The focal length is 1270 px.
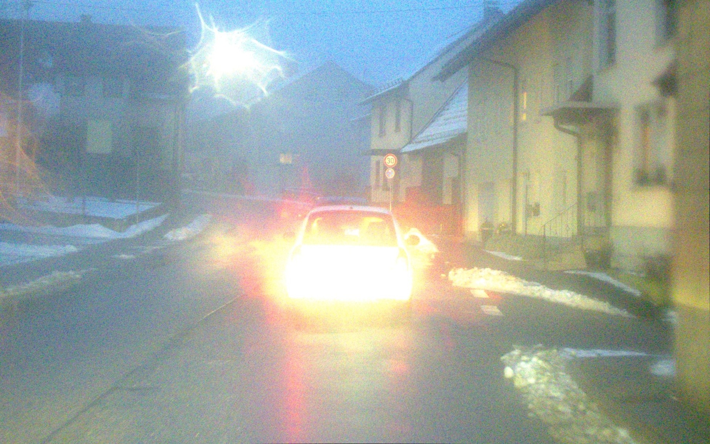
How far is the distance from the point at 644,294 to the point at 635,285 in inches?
37.6

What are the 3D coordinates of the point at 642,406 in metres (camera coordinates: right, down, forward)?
(2.10, 1.36, 9.17)

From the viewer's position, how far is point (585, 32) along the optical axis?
101 ft

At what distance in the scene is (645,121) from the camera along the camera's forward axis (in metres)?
25.8

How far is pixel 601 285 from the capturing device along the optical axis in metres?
23.3

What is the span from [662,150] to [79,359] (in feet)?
51.1

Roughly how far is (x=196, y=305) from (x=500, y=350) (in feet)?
19.2

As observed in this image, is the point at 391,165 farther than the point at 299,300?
Yes

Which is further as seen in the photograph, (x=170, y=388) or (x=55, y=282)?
(x=55, y=282)

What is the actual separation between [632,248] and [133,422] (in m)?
19.2

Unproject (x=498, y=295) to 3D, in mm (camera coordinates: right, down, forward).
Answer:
(2536, 1351, 21980)

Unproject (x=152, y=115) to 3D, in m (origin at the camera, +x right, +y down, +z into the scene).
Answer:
(-10.35, -5.26, 65.63)

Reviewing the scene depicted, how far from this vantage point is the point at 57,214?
126 ft

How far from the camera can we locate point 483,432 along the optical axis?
8.52 metres

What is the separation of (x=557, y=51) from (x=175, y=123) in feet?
115

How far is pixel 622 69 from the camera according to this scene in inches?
1086

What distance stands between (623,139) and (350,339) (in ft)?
44.8

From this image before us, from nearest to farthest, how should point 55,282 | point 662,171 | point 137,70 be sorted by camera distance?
point 55,282, point 662,171, point 137,70

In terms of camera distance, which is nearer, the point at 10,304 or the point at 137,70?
the point at 10,304

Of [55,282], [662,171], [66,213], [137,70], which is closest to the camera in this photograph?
[55,282]

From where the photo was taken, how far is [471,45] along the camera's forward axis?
2241 inches

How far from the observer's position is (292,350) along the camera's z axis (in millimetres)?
12622

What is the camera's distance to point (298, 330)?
15041 mm
